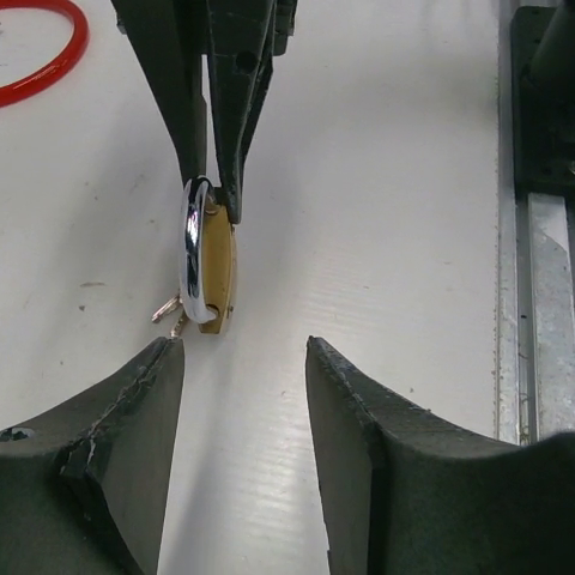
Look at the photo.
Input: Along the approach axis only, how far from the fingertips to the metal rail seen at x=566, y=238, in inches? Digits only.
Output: 4.9
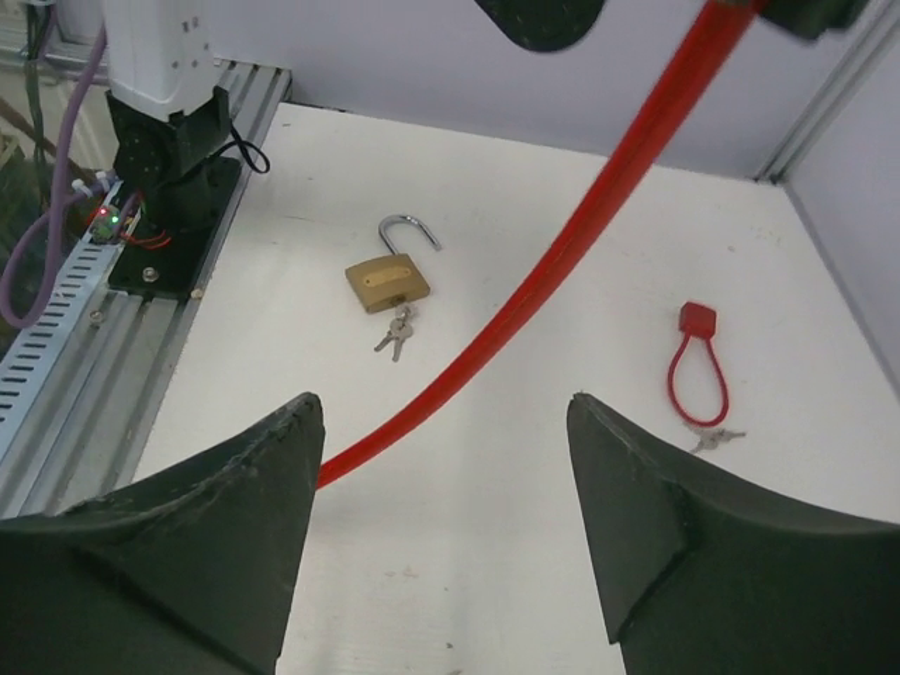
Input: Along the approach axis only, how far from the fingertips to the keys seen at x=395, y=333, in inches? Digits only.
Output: 9.5
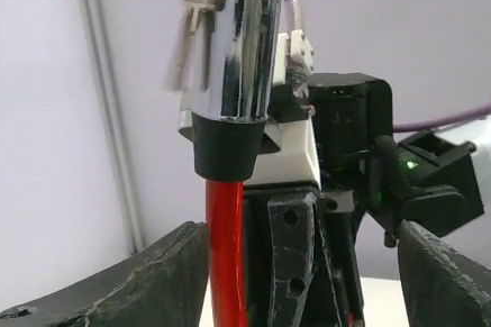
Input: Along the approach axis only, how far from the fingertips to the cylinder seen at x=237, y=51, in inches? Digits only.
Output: 1.2
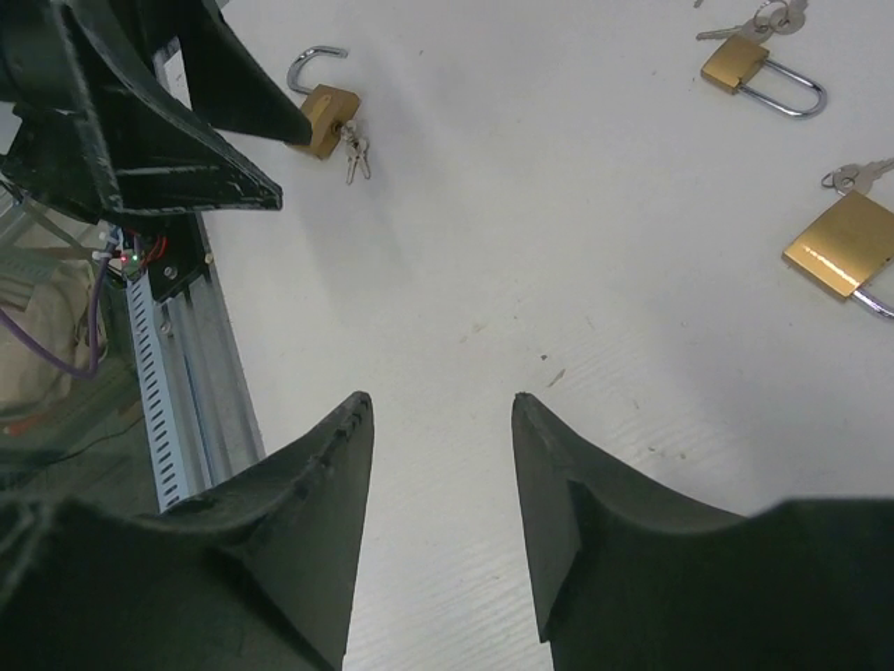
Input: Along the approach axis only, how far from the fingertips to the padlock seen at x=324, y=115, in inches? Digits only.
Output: 15.0
